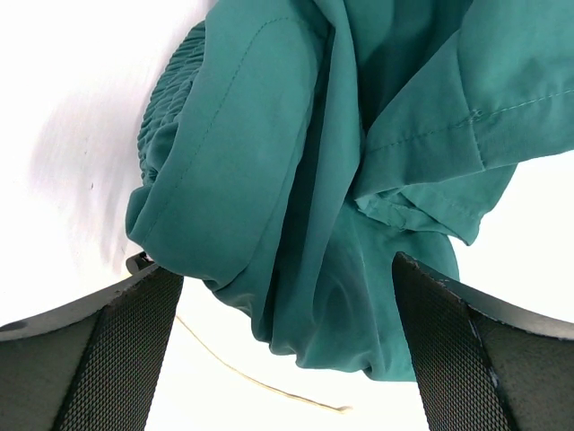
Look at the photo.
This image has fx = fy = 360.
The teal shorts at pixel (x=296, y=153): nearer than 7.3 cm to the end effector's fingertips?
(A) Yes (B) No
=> (A) Yes
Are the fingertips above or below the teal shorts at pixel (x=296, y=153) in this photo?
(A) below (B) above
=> (A) below
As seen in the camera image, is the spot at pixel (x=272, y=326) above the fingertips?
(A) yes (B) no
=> (B) no
